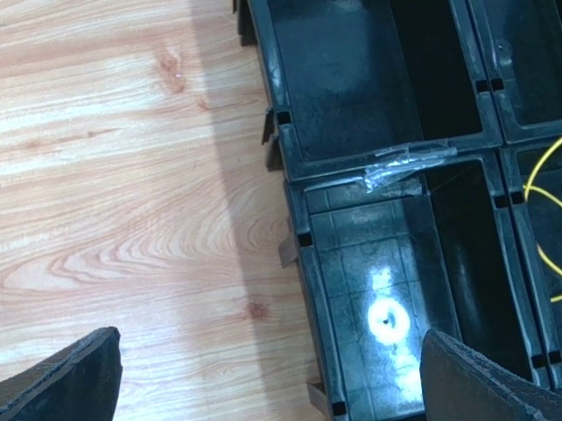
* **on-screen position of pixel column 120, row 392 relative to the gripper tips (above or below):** Below
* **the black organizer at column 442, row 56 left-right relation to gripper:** Right
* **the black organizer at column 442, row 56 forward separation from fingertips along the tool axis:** 23.2 centimetres
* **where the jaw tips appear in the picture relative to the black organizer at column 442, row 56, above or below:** Below
